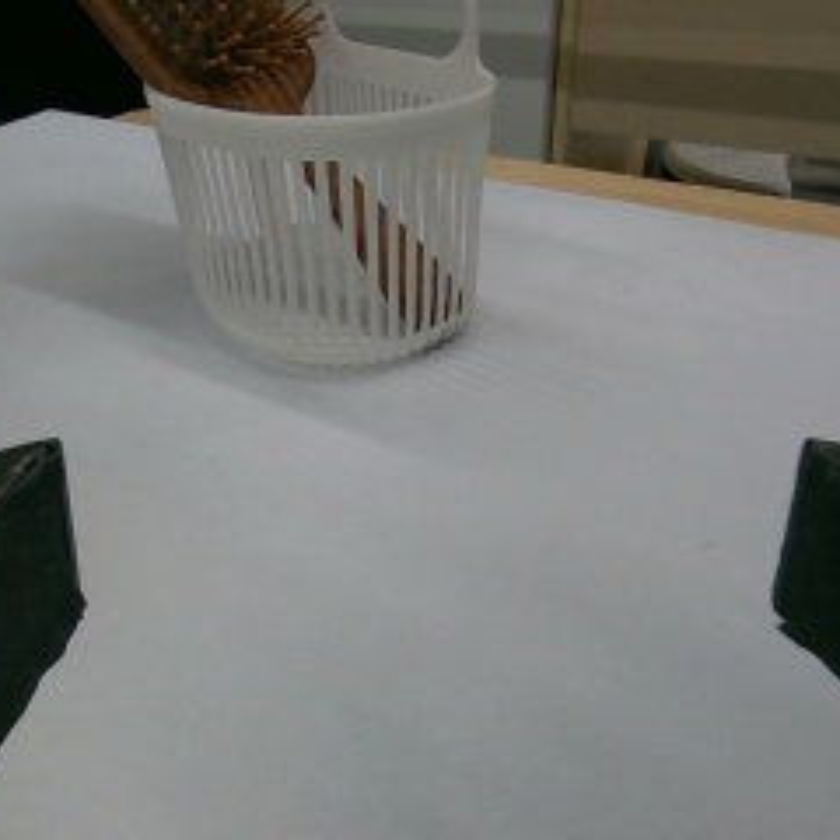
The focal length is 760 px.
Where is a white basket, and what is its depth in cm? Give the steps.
Pixel: (334, 292)
Edge pixels: (180, 225), (485, 149)
Apparent size = √((485 − 180)² + (225 − 149)²) = 314 px
Actual size ≈ 11.9 cm
Depth = focal length × actual size ÷ apparent size = 760 × 11.9 ÷ 314 = 28.8 cm
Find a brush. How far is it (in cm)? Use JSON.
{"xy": [218, 54], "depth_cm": 27.8}
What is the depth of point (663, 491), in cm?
22.9
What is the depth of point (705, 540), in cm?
21.2
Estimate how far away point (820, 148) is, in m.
1.237
